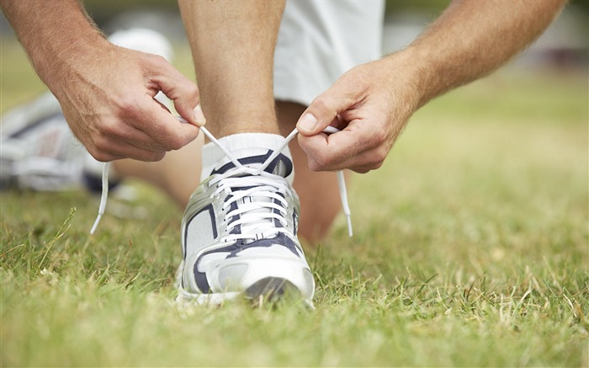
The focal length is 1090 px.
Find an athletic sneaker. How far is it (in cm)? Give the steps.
Position in the image: (243, 232)
Endpoints: (231, 298), (258, 148)
Size in the image = sqrt((258 - 231)^2 + (298 - 148)^2) = 152 px
Real size: about 13.3 cm
Depth = focal length * real size / size in the image = 1090 * 13.3 / 152 = 95.4 cm
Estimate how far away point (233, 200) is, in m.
0.968
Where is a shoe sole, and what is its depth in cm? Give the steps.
Position in the image: (252, 294)
Endpoints: (176, 299), (310, 301)
Size in the image = sqrt((310 - 176)^2 + (301 - 299)^2) = 134 px
Real size: about 11.1 cm
Depth = focal length * real size / size in the image = 1090 * 11.1 / 134 = 90.3 cm
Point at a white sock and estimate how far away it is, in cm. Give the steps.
Position in the image: (239, 146)
Endpoints: (203, 157), (283, 137)
Size in the image = sqrt((283 - 203)^2 + (157 - 137)^2) = 82 px
Real size: about 7.6 cm
Depth = focal length * real size / size in the image = 1090 * 7.6 / 82 = 101.0 cm
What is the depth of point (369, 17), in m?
1.400
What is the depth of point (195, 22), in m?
1.040
